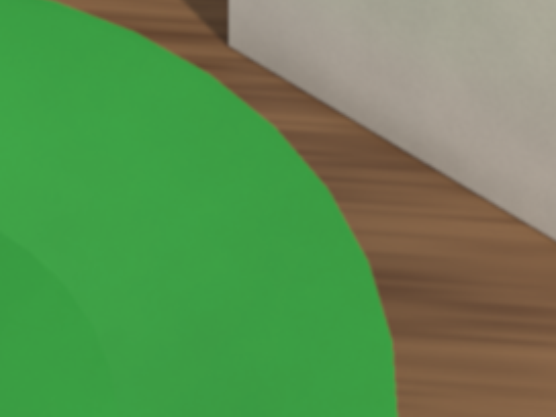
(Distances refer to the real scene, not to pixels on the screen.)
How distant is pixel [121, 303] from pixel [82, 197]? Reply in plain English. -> A string stretched from pixel [82, 197] to pixel [121, 303] would measure 2.5 centimetres.
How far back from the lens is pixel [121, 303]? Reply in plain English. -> Seen from the camera, pixel [121, 303] lies at a depth of 38.1 centimetres.
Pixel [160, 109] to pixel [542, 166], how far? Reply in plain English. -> Taking depth into account, pixel [160, 109] and pixel [542, 166] are 7.2 centimetres apart.
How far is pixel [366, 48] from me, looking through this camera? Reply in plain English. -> Pixel [366, 48] sits 40.8 centimetres from the camera.
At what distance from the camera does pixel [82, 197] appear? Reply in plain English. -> From the viewpoint of this photo, pixel [82, 197] is 39.6 centimetres away.
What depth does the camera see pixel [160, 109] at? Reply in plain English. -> The depth of pixel [160, 109] is 40.3 centimetres.
